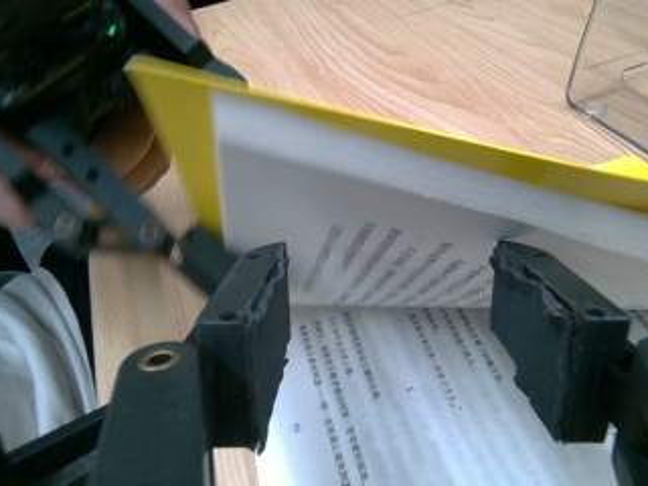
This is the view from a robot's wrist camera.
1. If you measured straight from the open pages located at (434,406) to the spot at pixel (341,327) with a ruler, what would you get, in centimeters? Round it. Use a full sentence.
The 3D distance between the open pages located at (434,406) and the spot at pixel (341,327) comes to 5 centimeters.
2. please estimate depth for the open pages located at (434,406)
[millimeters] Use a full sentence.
Seen from the camera, the open pages located at (434,406) lies at a depth of 170 millimeters.
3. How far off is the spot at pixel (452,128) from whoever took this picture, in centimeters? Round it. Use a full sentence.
In camera coordinates, the spot at pixel (452,128) has a depth of 29 centimeters.
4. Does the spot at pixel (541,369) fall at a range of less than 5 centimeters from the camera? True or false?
false
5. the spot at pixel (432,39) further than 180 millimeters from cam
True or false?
true
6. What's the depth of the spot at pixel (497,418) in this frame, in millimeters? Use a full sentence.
The distance from the camera to the spot at pixel (497,418) is 163 millimeters.
